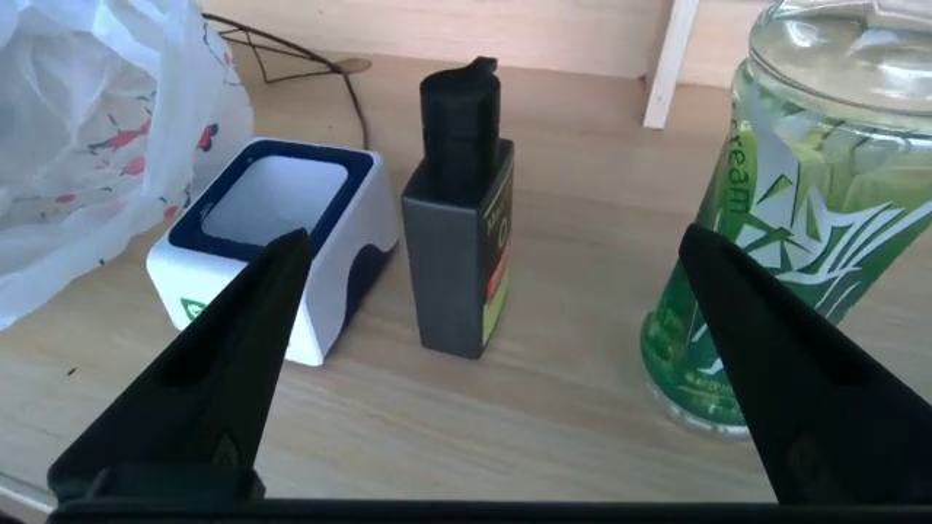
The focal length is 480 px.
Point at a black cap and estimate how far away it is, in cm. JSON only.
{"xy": [460, 122], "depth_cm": 17.4}
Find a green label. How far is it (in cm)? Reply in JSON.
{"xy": [794, 249], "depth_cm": 14.3}
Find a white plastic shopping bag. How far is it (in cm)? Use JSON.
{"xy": [88, 131], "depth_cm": 45.8}
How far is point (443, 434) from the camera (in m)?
0.23
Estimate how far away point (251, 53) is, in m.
0.59
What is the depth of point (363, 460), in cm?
22.5
